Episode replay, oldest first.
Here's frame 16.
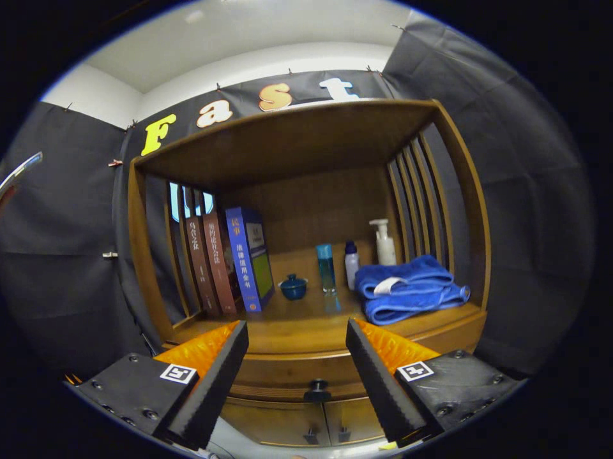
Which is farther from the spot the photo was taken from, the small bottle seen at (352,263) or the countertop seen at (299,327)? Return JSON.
{"estimate": "small bottle"}

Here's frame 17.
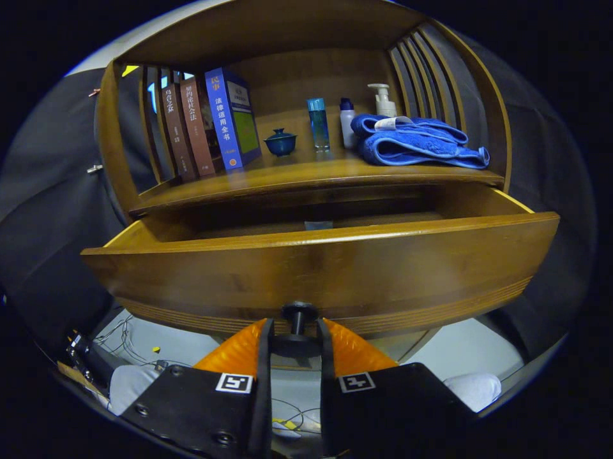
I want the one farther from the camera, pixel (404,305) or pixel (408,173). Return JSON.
{"estimate": "pixel (408,173)"}

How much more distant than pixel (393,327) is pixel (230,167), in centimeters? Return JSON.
{"estimate_cm": 24.0}

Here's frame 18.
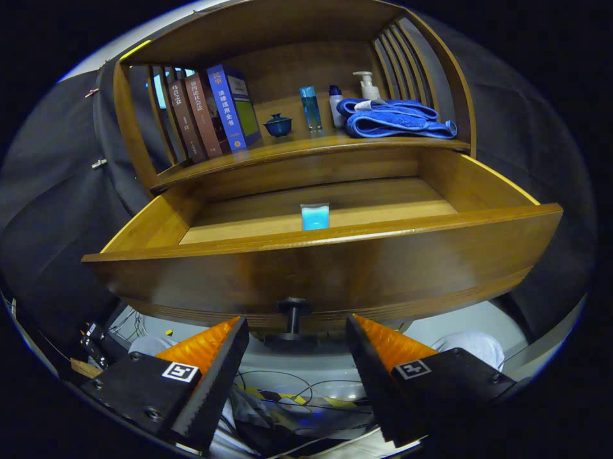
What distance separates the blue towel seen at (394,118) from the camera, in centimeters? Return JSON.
{"estimate_cm": 24.9}

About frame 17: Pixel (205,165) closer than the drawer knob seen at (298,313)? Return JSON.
{"estimate": false}

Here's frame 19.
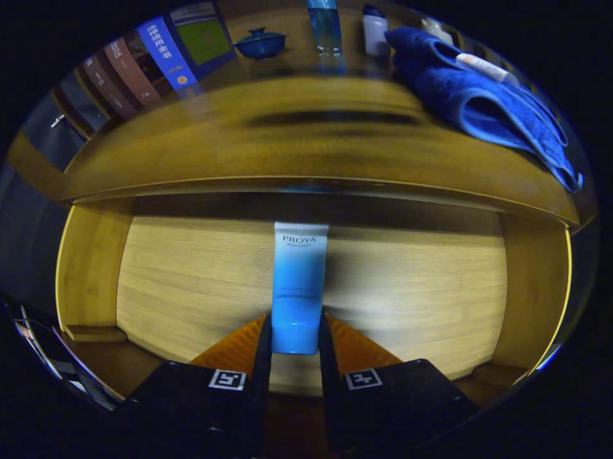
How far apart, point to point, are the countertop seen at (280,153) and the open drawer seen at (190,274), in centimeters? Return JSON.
{"estimate_cm": 17.9}

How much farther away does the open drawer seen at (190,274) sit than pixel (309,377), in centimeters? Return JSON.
{"estimate_cm": 4.5}

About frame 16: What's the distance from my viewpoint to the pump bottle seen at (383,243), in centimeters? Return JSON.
{"estimate_cm": 48.4}

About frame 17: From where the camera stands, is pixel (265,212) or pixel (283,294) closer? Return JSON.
{"estimate": "pixel (283,294)"}

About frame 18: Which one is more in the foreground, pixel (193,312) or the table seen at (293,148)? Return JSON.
{"estimate": "pixel (193,312)"}

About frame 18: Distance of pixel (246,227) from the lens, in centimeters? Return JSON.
{"estimate_cm": 34.0}

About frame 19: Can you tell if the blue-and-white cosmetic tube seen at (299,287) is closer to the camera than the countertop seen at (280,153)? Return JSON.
{"estimate": false}

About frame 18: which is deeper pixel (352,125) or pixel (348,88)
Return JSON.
{"estimate": "pixel (348,88)"}

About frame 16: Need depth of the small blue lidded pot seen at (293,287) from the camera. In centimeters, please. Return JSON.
{"estimate_cm": 46.8}

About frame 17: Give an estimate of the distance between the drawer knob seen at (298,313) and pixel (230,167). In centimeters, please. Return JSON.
{"estimate_cm": 35.8}

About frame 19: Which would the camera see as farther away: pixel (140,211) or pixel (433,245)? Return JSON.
{"estimate": "pixel (140,211)"}

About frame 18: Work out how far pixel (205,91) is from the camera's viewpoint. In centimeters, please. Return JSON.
{"estimate_cm": 32.2}

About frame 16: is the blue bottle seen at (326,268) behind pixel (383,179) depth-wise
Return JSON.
{"estimate": false}

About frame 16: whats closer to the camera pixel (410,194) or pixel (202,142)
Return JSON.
{"estimate": "pixel (202,142)"}

